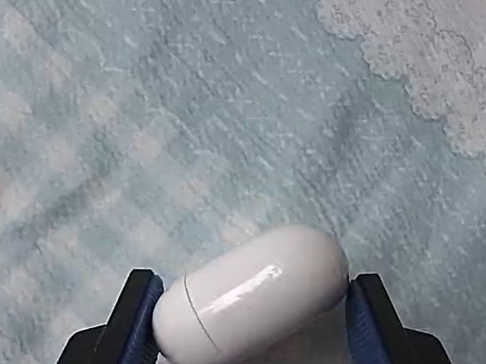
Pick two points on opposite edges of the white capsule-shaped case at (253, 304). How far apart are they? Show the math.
Real size ≈ 2.0 cm
Edge pixels: (224, 253), (275, 343)
Size in pixels = √((275 - 224)² + (343 - 253)²) = 103 px
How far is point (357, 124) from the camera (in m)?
0.175
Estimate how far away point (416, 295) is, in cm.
17.0
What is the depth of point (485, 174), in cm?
18.6
